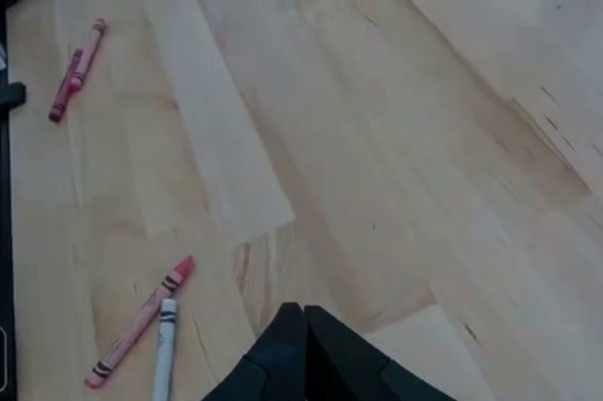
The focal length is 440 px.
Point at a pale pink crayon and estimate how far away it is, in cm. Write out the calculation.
Location: (178, 275)
Opposite edges: (89, 387), (191, 257)
Size in the image = sqrt((191 - 89)**2 + (387 - 257)**2) = 165 px
Real size ~ 9.3 cm
Distance from the camera = focal length * real size / size in the image = 440 * 9.3 / 165 = 24.8 cm
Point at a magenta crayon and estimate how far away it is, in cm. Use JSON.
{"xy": [62, 98], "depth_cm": 37.1}
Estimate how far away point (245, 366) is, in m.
0.072
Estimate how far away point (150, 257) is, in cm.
27.8
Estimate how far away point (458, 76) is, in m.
0.272
